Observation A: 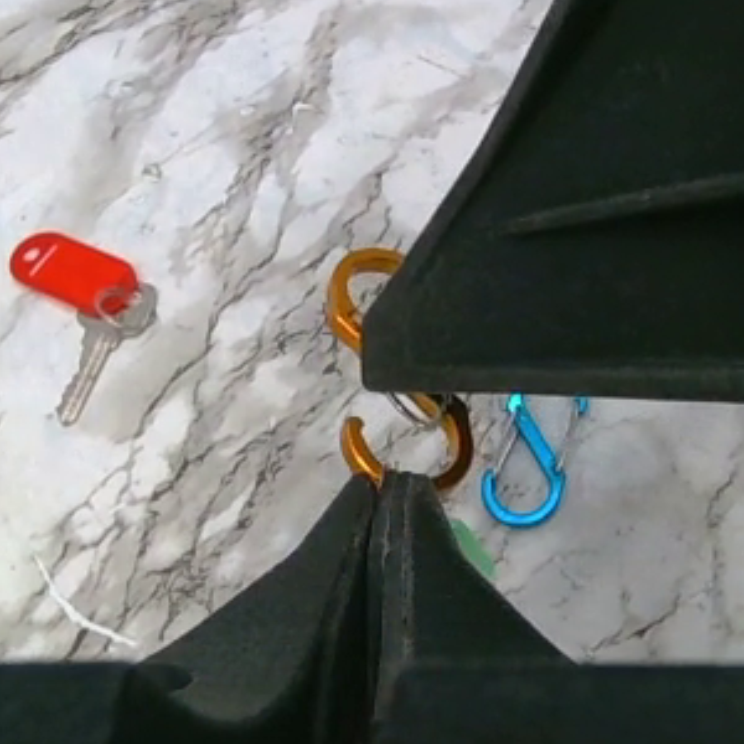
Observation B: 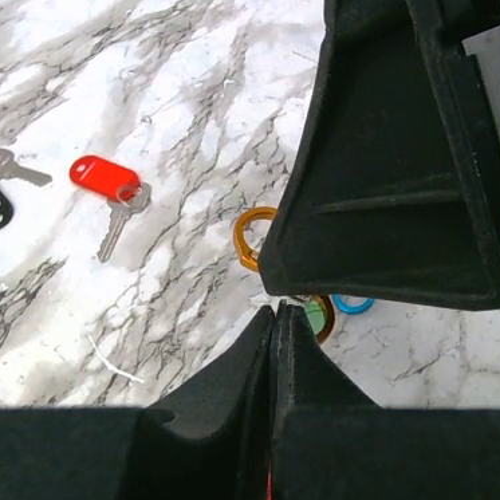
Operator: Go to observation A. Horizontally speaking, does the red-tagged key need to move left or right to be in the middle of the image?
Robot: right
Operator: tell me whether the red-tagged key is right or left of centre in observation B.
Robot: left
